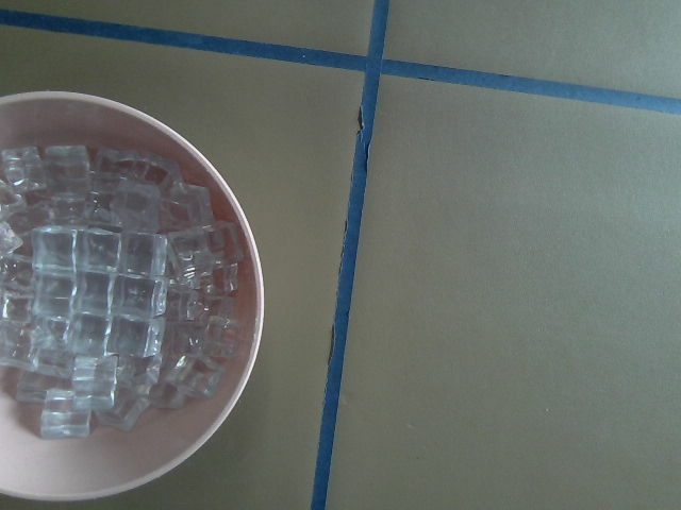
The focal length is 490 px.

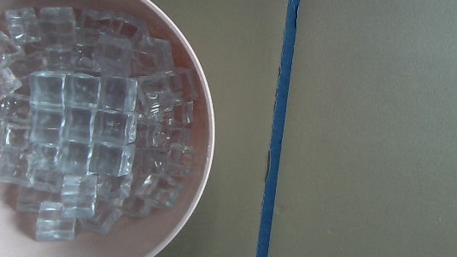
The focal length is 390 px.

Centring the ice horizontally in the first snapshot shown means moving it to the right.
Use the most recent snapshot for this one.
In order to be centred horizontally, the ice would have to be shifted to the right.
